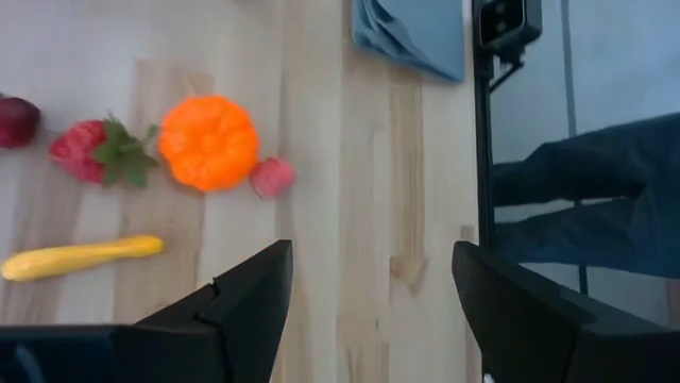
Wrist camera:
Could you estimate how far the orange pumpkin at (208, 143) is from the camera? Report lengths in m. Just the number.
0.177
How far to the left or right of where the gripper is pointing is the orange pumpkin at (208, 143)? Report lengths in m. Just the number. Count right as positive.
-0.079
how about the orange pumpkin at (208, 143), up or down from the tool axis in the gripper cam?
up
